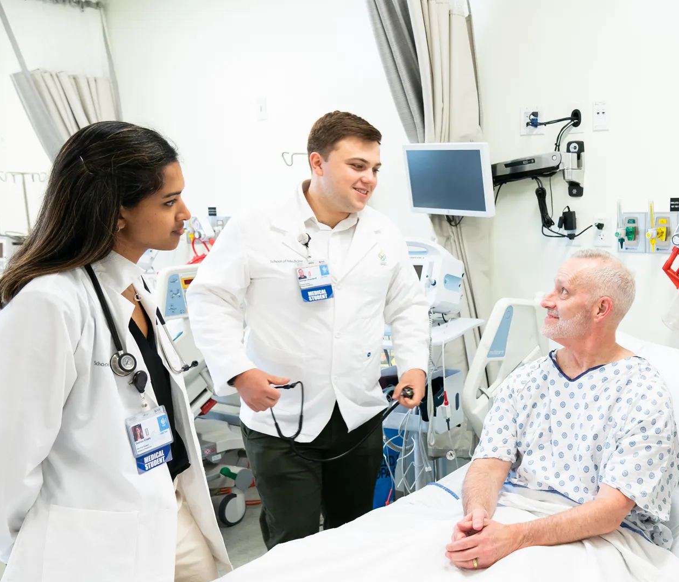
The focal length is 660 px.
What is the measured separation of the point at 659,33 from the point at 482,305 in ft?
4.24

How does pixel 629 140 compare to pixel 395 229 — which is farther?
pixel 629 140

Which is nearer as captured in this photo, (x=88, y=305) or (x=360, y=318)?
(x=88, y=305)

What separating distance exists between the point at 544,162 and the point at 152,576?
223 centimetres

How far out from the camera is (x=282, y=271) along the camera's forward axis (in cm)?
186

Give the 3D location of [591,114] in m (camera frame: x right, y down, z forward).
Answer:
(1.02, -0.72, 2.68)

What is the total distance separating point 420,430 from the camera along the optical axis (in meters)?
2.54

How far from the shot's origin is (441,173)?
2.89 m

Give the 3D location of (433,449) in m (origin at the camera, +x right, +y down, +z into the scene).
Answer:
(0.36, 0.62, 2.56)

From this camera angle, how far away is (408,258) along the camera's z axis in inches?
81.7

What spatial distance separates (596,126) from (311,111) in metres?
1.60

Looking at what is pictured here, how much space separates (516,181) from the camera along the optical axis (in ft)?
9.66

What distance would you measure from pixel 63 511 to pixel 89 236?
1.55 feet

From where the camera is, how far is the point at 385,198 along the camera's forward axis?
3.47 metres

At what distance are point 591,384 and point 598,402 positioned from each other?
0.05 meters

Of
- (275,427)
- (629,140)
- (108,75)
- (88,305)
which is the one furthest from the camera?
(108,75)

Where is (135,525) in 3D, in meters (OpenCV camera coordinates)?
(-0.36, 0.41, 1.16)

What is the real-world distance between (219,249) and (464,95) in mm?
1519

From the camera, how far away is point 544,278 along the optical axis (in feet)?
9.66

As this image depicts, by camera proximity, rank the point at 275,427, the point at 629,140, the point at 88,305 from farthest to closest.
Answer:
1. the point at 629,140
2. the point at 275,427
3. the point at 88,305

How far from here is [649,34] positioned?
8.15ft

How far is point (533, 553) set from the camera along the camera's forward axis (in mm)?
1417
